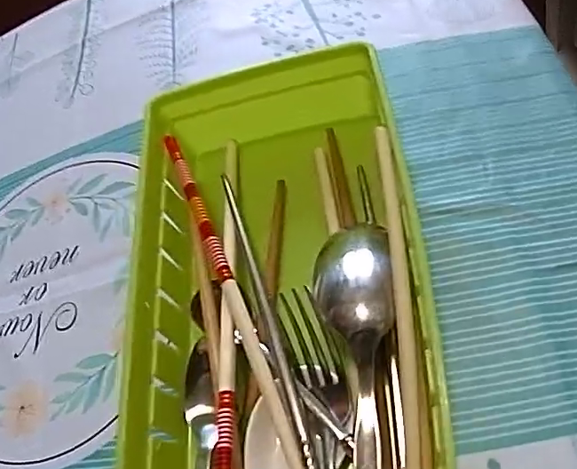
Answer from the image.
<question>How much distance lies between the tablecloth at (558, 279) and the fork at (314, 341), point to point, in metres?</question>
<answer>0.112</answer>
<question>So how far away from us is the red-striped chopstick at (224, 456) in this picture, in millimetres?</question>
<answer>180</answer>
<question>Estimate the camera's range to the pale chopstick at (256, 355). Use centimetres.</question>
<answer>20.8</answer>
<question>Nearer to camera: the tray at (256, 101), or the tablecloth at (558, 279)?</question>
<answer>tablecloth</answer>
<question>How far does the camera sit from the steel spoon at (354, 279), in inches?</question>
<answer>8.6</answer>
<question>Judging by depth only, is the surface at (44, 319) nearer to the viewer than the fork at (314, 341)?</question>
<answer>No.</answer>
